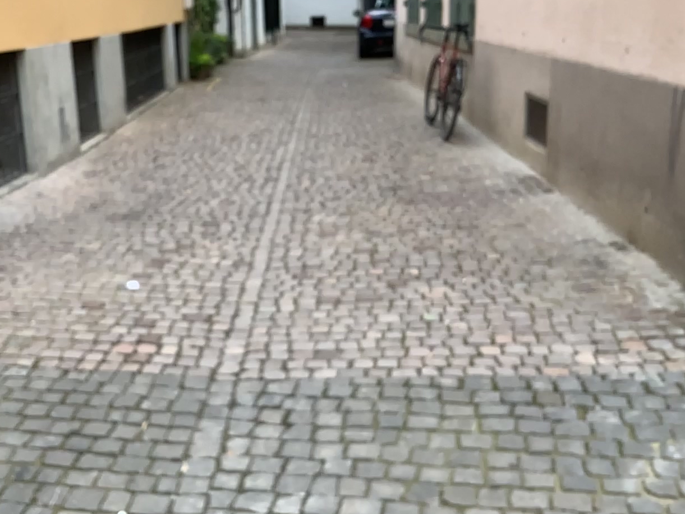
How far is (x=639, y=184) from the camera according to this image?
4932mm

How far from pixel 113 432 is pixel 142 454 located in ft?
0.62

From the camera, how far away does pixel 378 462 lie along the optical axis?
293cm

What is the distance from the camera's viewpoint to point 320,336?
3.99m

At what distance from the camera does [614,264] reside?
4.85 metres

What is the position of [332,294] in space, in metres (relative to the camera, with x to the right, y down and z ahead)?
(-0.05, 0.19, 4.52)

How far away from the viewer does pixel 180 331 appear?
4.03 meters

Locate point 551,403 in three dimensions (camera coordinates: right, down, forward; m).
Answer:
(0.74, 0.52, 3.30)

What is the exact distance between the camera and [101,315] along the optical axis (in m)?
4.21

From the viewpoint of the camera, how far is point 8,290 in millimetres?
4498

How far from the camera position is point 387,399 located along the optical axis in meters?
3.37

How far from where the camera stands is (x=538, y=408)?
3270 mm

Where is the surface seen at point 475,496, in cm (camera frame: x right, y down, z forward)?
(39, 71, 272)
